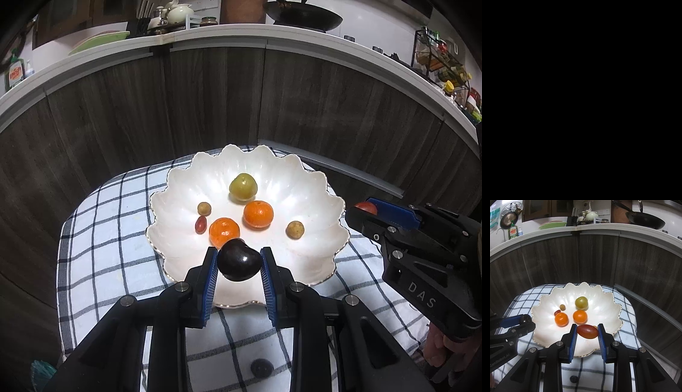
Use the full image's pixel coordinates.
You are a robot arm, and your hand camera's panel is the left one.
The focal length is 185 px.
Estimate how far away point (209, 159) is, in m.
0.33
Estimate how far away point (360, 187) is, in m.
0.56
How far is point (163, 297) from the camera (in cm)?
6.8
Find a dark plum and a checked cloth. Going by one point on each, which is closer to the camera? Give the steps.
Dark plum: pixel (239, 264), depth ~ 10.6 cm
Checked cloth: pixel (99, 241), depth ~ 25.7 cm
Comparison: 10.6 < 25.7
Closer to the camera: dark plum
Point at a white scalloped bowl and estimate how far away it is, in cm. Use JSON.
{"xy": [316, 193], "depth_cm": 29.5}
